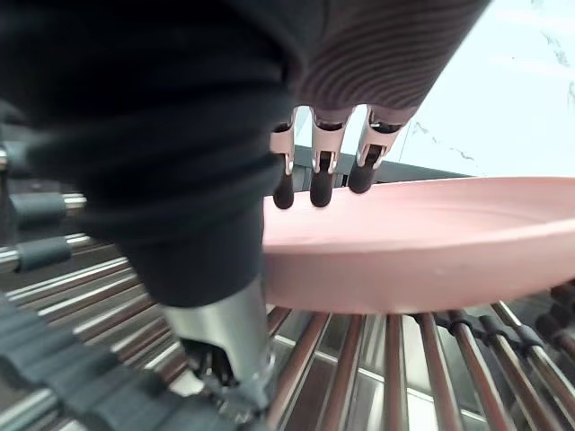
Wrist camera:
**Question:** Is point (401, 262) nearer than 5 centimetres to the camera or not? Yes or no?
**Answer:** no

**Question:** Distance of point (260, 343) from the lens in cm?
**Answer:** 7.2

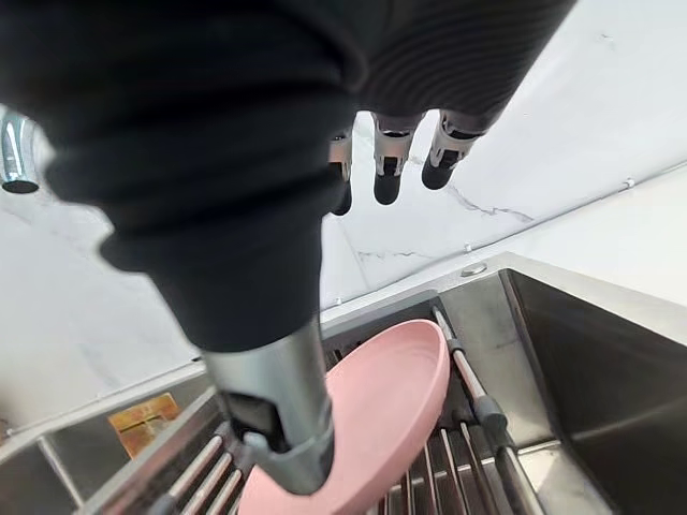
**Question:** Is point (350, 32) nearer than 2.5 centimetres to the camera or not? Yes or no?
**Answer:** no

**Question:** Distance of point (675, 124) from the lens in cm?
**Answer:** 43.6

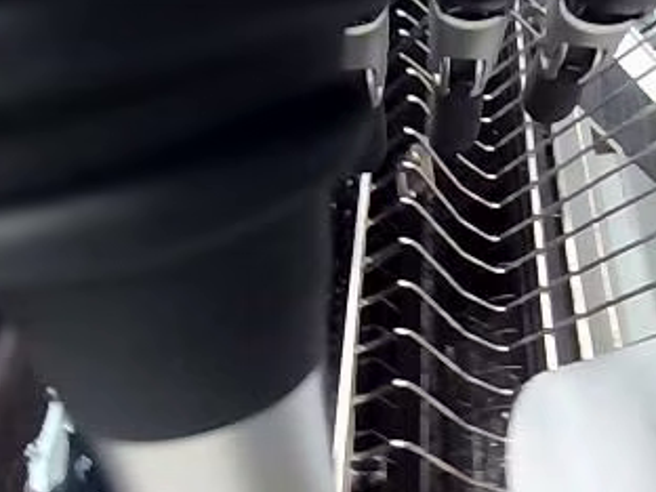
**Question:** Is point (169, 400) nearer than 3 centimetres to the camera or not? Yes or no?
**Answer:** no

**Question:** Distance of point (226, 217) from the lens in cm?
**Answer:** 5.7

